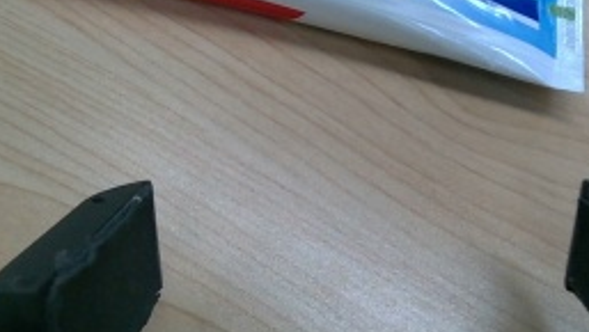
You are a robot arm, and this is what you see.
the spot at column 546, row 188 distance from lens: 5 inches
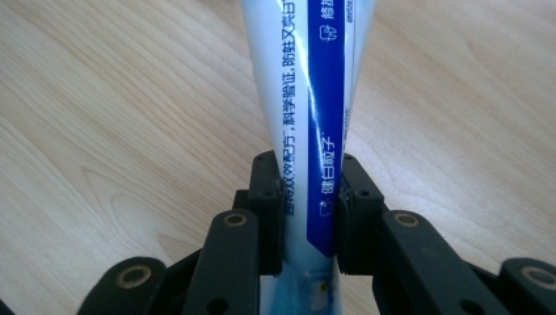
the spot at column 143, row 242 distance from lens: 8 inches
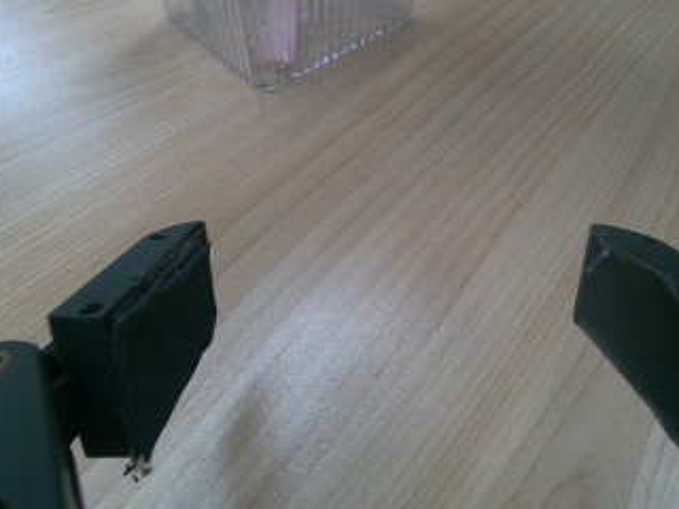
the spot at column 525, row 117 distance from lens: 8 inches
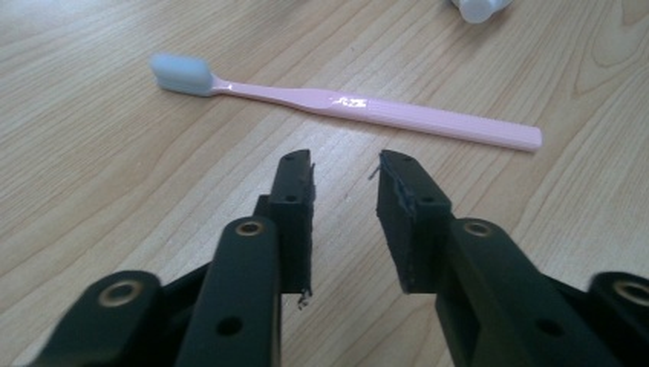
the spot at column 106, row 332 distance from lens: 2 inches
